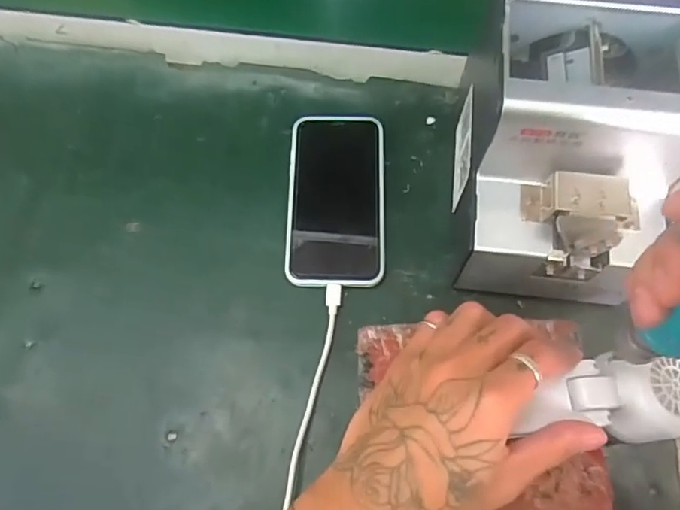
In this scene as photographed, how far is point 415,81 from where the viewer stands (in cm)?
48.9

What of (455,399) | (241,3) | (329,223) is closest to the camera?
(455,399)

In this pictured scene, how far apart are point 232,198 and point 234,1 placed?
411 millimetres

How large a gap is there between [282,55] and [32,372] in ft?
1.066

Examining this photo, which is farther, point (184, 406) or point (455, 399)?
point (184, 406)

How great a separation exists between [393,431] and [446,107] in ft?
0.955

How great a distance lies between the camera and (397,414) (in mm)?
299

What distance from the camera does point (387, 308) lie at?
41.9cm

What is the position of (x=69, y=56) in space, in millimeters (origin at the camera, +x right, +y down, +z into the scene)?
(-236, -173, 490)

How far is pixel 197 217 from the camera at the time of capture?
44.2cm

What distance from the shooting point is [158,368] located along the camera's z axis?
40.6 cm

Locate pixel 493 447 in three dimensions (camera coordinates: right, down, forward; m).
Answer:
(0.076, 0.096, 0.279)

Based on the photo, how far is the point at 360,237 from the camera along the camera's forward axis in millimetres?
425

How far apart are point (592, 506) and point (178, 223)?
0.341 metres

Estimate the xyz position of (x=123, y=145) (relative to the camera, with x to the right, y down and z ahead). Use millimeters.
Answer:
(-176, -89, 458)

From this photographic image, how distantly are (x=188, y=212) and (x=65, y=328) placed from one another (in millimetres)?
123

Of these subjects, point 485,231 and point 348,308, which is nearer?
point 485,231

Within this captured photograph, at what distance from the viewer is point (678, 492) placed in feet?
1.187

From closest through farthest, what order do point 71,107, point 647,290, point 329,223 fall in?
1. point 647,290
2. point 329,223
3. point 71,107

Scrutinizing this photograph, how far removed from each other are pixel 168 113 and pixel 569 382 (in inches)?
14.47

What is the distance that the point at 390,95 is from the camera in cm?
48.3

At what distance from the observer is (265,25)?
784 mm

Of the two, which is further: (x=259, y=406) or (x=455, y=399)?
(x=259, y=406)
